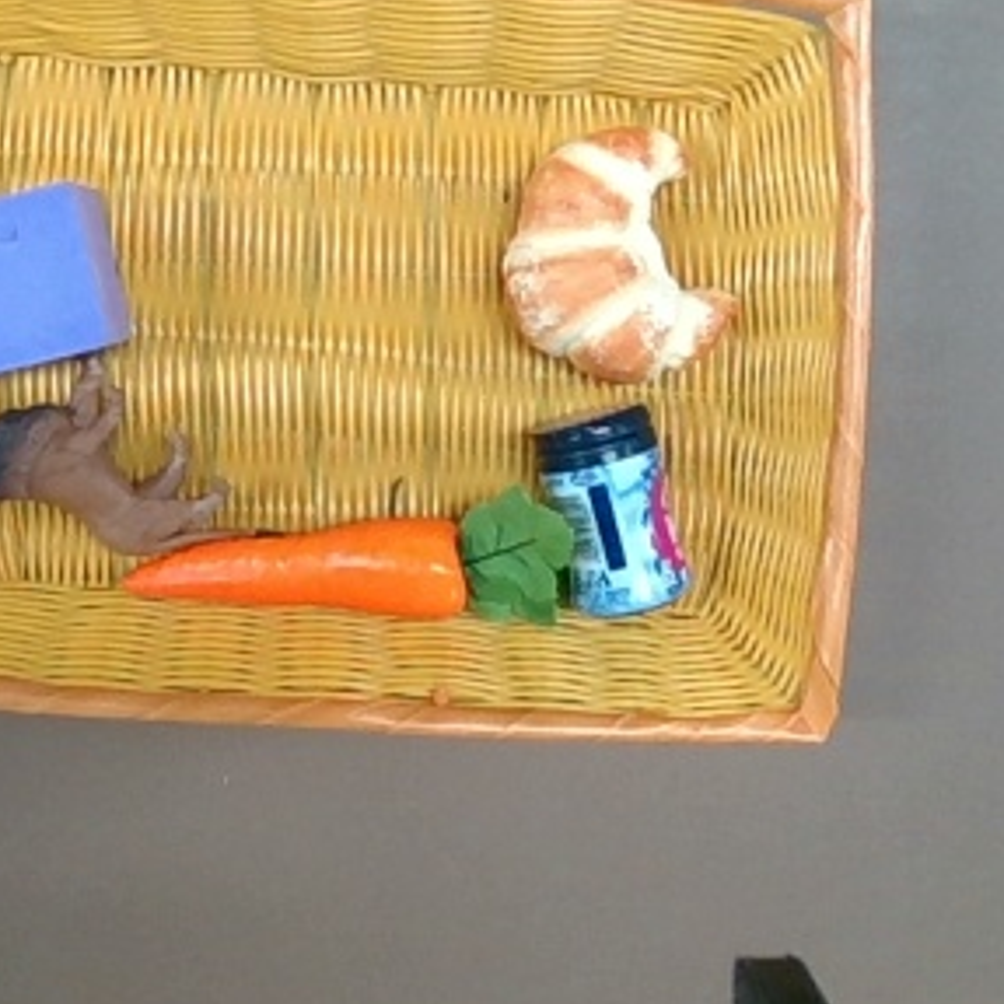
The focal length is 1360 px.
- Scrolling through this picture from its upper end, which of the brown toy animal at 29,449 or the purple cube at 22,271 do you come across first?
- The purple cube
- If the camera rolled a full turn around its lens axis, which side of the image would the yellow basket at 309,131 be on, left or right?
- Left
- If the camera had to face away from the brown toy animal, which way would it rotate, right or left?
- Right
- From the viewpoint of someone looking out from the camera, is the purple cube at 22,271 on their right or left?
- Left
- After setting the jaws for the purple cube at 22,271 and then reaching for the yellow basket at 309,131, is the jaw gap too wide or too narrow?
- Too narrow
- Suppose the lens faces south horizontally: is the yellow basket at 309,131 more to the west or east of the image centre?
- East
